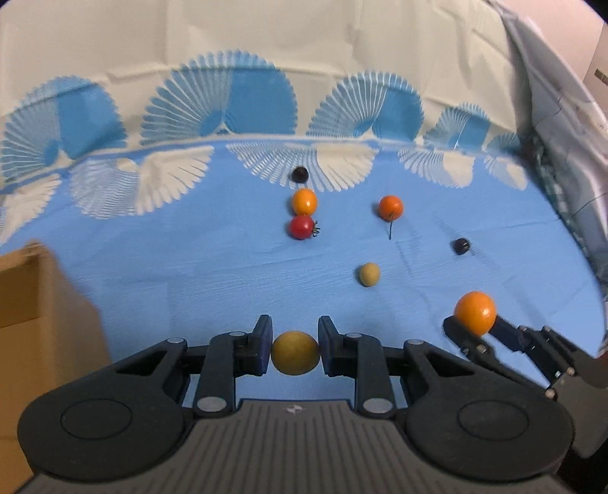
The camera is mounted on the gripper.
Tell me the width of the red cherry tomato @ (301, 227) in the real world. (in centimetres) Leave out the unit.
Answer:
3.4
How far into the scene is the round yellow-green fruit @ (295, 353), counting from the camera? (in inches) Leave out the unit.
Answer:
5.0
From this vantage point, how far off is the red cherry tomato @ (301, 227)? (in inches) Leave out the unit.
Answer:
14.1
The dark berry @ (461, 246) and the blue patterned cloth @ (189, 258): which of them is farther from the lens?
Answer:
dark berry
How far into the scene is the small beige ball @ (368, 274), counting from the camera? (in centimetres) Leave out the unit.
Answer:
33.9
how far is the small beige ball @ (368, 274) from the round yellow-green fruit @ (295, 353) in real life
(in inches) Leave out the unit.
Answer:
9.1
